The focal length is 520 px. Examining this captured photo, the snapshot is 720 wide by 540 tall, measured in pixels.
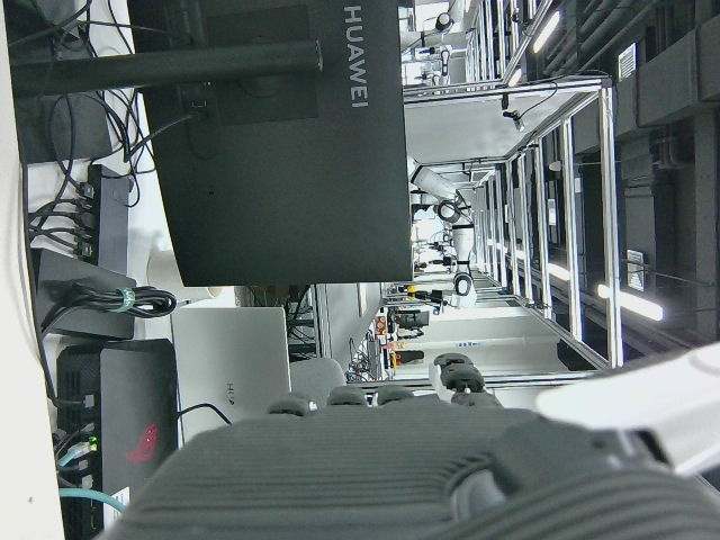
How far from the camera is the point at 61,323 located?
579 mm

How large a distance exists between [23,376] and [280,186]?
361 millimetres

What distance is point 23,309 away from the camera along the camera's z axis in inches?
19.11

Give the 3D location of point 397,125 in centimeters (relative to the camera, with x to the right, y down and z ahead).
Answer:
(4.4, -18.2, 64.1)

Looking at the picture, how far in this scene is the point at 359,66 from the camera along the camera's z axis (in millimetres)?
619

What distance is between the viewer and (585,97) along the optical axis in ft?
6.54

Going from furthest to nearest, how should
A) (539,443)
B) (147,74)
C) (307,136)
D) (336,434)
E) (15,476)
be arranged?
(307,136), (147,74), (15,476), (336,434), (539,443)

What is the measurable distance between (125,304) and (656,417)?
2.030ft

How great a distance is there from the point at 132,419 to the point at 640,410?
0.69 metres

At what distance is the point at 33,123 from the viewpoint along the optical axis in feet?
1.99

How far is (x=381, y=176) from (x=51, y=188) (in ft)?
1.31

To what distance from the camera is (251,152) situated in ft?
2.22

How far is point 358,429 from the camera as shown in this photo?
0.346 feet

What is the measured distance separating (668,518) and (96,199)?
29.42 inches

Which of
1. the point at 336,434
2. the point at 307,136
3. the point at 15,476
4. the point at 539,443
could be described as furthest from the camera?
the point at 307,136

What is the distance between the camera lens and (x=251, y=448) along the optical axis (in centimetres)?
10.0

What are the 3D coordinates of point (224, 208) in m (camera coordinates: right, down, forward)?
(-0.187, -0.089, 0.711)

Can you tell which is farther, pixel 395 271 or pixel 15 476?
pixel 395 271

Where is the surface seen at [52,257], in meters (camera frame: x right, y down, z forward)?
(-0.338, -0.018, 0.568)

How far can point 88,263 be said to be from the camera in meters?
0.62

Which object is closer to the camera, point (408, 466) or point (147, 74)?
point (408, 466)

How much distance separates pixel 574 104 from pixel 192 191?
6.349ft

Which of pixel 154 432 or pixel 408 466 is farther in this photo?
pixel 154 432
